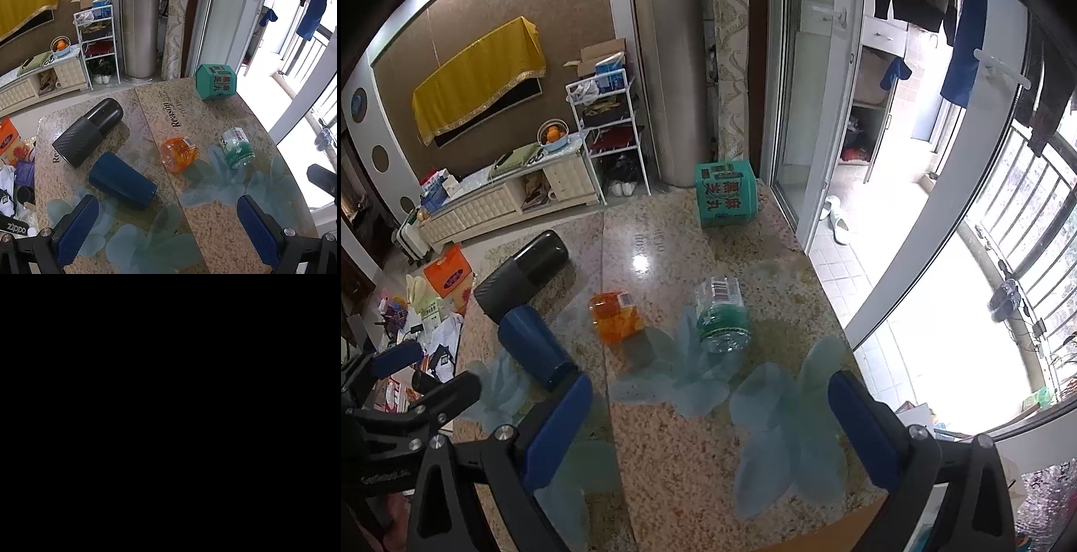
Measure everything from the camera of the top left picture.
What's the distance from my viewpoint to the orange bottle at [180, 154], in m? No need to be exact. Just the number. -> 0.31
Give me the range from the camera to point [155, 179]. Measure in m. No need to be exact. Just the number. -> 0.34
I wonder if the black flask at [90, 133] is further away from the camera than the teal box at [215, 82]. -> no
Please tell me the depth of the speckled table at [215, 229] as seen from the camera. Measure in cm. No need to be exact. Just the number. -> 29
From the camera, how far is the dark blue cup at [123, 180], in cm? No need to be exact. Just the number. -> 27
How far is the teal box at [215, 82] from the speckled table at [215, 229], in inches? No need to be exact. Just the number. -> 14
